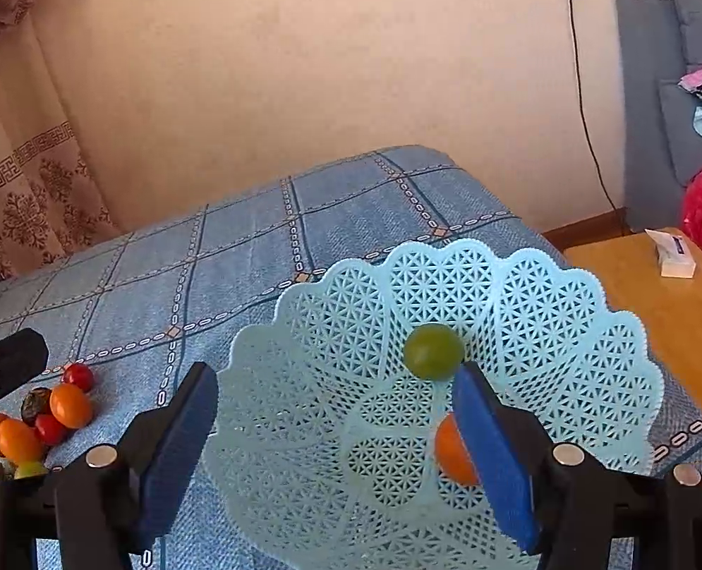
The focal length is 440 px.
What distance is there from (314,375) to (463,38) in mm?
1120

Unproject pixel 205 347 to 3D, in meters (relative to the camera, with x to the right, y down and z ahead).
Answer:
(-0.116, 0.051, 0.331)

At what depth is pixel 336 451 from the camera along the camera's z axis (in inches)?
8.88

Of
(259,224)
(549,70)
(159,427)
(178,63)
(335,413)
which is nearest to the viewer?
(159,427)

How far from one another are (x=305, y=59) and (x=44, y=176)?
0.791 meters

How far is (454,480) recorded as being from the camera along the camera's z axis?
7.31 inches

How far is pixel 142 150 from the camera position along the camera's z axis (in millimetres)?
1082

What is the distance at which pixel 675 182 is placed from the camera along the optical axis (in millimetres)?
1066

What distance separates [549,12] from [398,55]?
50.5 cm

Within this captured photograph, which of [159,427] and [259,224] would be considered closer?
[159,427]

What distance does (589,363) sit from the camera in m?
0.201

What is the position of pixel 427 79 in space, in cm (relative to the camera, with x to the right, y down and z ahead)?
(21.6, -56.4, 109.0)

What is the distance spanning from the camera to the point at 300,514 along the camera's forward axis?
176 mm

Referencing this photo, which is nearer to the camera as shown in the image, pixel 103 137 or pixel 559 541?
pixel 559 541

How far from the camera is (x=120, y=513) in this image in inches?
2.47

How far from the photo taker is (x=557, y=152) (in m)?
1.257

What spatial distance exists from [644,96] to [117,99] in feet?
5.217

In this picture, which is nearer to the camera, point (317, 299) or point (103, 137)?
point (317, 299)

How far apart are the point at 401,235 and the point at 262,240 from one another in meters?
0.155

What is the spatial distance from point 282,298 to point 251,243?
0.214 metres

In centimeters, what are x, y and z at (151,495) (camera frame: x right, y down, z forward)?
(-3.7, 4.1, 6.9)

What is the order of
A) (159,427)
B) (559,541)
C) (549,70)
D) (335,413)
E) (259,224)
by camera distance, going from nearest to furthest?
(559,541) < (159,427) < (335,413) < (259,224) < (549,70)

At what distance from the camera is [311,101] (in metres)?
1.086
